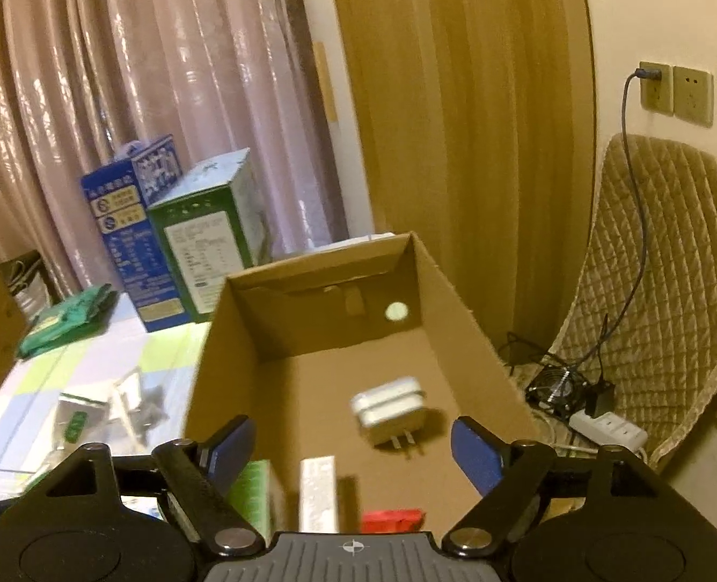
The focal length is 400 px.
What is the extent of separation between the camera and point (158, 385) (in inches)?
18.97

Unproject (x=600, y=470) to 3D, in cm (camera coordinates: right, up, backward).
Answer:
(5.3, -3.8, -7.0)

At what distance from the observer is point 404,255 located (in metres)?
0.437

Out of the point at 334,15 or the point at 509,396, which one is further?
the point at 334,15

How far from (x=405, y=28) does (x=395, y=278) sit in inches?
17.66

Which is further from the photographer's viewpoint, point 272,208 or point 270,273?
point 272,208

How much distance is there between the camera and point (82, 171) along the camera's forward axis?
1.297 metres

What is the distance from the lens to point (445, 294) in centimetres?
34.5

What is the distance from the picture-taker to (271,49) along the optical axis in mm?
1201

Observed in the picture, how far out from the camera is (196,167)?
66.4cm

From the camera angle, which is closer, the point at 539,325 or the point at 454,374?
the point at 454,374

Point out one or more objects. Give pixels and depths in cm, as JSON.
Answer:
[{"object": "adapter", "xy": [392, 412], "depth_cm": 32.9}]

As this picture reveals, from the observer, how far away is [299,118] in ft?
4.408

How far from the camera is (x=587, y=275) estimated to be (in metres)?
0.728

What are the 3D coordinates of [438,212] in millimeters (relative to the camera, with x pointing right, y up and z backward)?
(151, 151, -746)

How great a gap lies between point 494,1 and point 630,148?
350 millimetres

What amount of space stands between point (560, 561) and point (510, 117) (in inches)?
30.25

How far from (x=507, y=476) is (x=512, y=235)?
79.4 centimetres
